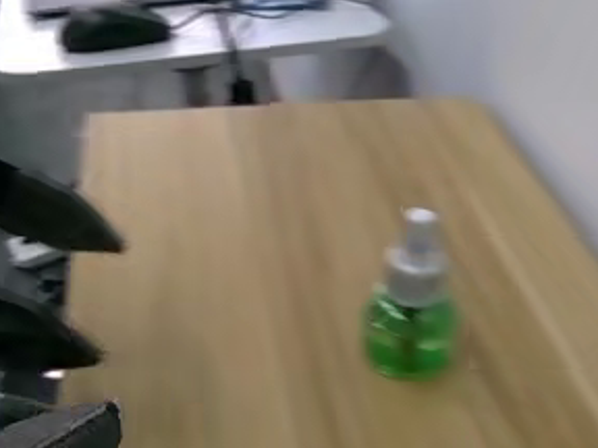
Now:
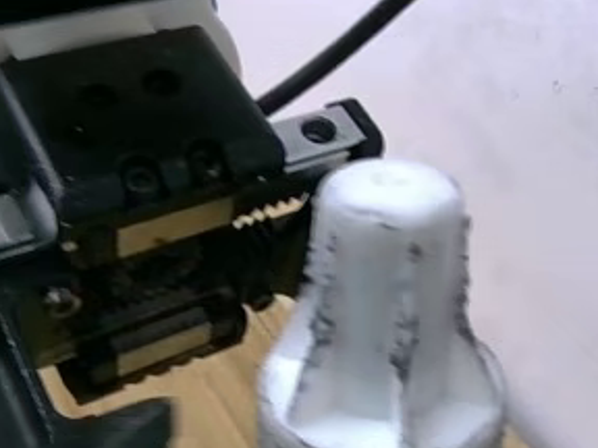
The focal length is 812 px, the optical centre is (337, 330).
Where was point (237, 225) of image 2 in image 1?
moved
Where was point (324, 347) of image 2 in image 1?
moved
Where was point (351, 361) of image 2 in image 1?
moved
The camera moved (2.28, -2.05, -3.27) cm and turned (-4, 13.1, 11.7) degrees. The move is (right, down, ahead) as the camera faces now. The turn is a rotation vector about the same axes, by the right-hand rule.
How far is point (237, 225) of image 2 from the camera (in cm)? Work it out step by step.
Same point in image 1: it moved, so can't triangulate
Depth by eye ≈ 13.8 cm
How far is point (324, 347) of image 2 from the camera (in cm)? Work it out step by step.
Same point in image 1: it moved, so can't triangulate
Depth by eye ≈ 8.8 cm
